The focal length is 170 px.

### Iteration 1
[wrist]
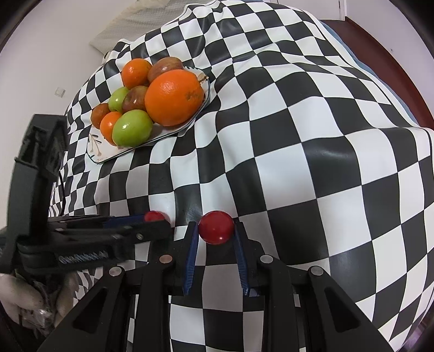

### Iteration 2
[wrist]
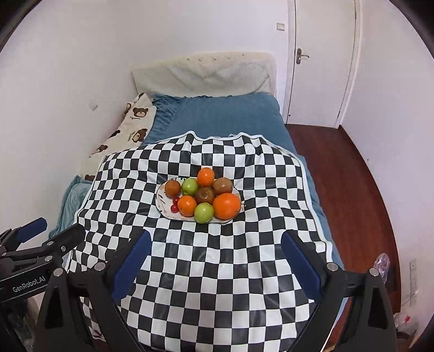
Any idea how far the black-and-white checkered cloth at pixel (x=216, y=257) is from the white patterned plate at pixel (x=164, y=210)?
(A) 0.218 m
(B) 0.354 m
A
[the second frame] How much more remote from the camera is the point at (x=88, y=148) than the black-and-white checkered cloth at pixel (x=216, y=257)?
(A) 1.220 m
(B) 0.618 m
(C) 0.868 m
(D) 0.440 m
B
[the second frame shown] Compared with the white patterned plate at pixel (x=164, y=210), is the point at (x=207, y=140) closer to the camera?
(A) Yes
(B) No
B
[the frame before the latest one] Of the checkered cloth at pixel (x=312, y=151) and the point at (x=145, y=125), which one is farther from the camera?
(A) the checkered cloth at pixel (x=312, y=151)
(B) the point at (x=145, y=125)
B
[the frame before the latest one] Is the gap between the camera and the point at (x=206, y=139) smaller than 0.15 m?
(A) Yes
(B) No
B
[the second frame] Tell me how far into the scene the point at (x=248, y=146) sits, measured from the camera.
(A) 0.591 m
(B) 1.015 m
A
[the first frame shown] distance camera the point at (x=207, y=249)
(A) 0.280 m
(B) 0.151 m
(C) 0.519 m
B
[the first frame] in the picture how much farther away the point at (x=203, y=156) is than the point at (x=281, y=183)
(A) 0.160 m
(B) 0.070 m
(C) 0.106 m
B
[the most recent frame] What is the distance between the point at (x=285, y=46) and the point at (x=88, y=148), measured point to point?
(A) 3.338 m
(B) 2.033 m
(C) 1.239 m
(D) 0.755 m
B
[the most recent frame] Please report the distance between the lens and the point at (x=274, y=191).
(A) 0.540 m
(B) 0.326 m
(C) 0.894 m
A
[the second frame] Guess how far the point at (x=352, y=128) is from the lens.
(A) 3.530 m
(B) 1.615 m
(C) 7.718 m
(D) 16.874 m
B
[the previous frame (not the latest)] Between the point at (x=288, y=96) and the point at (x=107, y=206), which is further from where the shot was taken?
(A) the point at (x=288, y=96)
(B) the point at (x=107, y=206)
B
